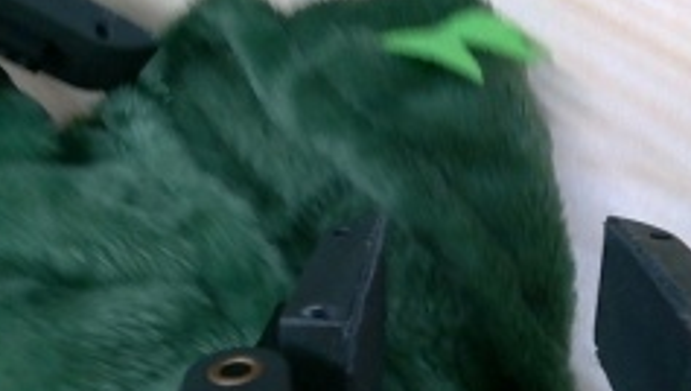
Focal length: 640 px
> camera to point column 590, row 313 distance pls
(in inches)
It's about 5.3 inches away.
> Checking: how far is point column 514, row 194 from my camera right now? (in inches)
Roughly 4.6 inches.
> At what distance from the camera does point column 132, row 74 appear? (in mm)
146 millimeters from the camera.
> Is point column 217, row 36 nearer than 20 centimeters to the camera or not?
Yep.
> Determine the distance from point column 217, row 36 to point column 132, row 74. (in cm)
About 2.4 centimeters apart.
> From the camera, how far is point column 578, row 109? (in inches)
Its depth is about 6.2 inches.
